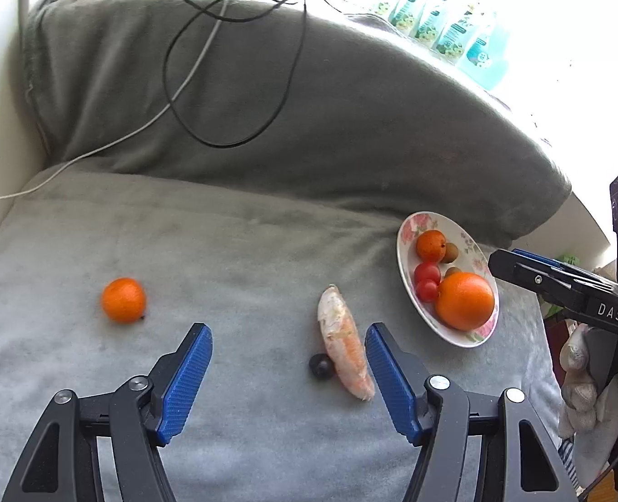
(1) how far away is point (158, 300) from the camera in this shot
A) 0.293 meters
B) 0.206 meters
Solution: B) 0.206 meters
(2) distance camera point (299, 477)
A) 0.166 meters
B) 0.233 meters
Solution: A) 0.166 meters
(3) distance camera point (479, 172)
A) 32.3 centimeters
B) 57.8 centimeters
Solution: A) 32.3 centimeters
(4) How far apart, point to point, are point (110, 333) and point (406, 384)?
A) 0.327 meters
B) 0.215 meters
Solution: B) 0.215 meters
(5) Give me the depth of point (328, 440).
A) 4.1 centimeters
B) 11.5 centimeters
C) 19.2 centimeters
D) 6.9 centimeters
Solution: C) 19.2 centimeters
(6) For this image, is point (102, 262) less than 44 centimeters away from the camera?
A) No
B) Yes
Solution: B) Yes
